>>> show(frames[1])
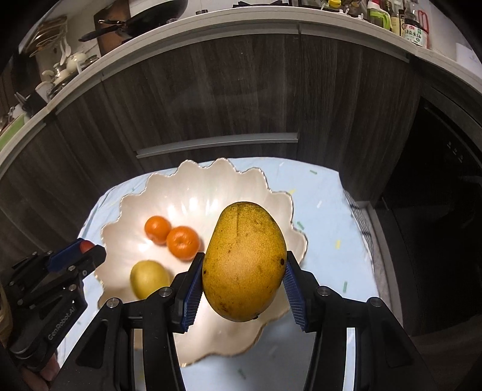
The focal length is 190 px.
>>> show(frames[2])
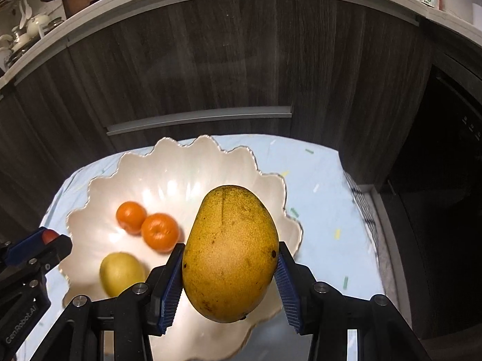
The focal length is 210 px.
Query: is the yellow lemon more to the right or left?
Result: Left
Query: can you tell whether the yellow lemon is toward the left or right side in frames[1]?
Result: Left
